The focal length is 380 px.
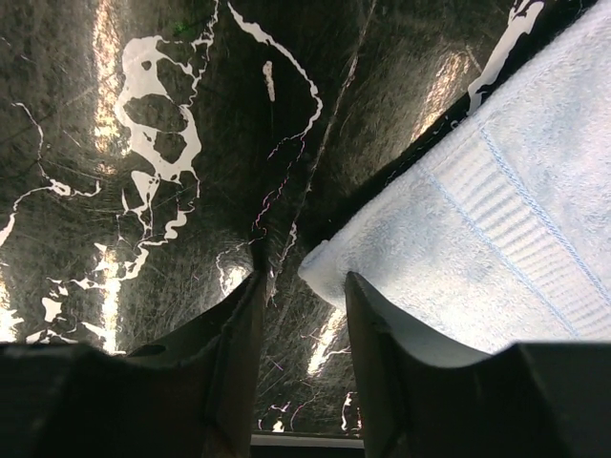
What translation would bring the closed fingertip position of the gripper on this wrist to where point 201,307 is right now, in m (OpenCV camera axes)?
(-0.045, 0.013, 0.012)

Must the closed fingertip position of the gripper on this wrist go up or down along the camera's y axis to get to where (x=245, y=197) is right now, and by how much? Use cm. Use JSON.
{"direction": "up", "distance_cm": 3.2}

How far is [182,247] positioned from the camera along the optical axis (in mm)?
142

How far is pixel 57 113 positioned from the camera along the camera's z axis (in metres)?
0.109

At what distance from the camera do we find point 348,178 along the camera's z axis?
0.432 ft

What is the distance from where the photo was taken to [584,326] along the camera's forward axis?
19.1 centimetres

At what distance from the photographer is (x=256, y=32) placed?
4.03 inches

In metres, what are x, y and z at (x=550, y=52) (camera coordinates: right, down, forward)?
(0.072, -0.054, 0.110)

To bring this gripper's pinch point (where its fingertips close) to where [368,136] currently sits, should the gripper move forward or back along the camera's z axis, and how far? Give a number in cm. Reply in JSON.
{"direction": "back", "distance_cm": 2.6}

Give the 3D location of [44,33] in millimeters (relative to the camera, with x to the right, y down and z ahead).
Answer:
(-70, -53, 97)

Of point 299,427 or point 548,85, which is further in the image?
point 299,427

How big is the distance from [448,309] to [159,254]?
0.127 m

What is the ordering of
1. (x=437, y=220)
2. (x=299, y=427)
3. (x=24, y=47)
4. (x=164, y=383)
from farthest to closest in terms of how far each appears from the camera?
(x=299, y=427), (x=437, y=220), (x=24, y=47), (x=164, y=383)

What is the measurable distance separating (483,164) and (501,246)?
4.3cm

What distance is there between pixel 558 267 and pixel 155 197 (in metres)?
0.172

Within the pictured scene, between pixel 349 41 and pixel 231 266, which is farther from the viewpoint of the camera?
pixel 231 266

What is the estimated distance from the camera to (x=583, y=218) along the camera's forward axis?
15.2cm

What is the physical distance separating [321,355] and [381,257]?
0.228 ft

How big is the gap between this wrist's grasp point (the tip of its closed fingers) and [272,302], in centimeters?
2.3

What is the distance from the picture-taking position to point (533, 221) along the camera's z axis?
15.0 cm

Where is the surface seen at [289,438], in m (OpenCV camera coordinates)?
(-0.012, 0.131, 0.236)

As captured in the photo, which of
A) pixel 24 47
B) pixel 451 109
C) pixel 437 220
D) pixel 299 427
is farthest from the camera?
pixel 299 427

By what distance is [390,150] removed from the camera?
127mm

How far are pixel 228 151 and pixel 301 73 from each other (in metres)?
0.033

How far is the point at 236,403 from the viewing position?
9.0 cm

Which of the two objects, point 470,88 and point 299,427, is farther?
point 299,427

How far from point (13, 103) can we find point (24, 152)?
0.050 ft
